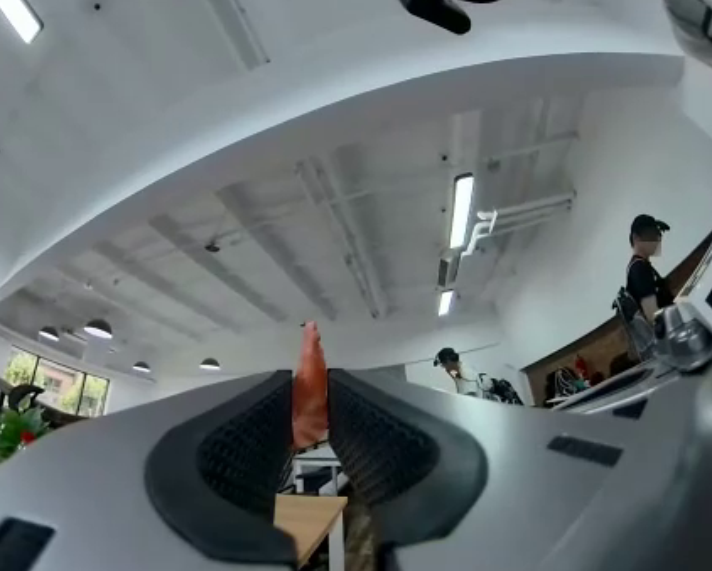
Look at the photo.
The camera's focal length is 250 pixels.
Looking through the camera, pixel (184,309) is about 5.55 m away.
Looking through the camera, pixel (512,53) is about 0.76 m away.
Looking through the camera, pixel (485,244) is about 3.46 m away.
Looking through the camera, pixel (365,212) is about 3.41 m away.
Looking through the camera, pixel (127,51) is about 1.14 m away.
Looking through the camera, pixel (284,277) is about 5.06 m away.
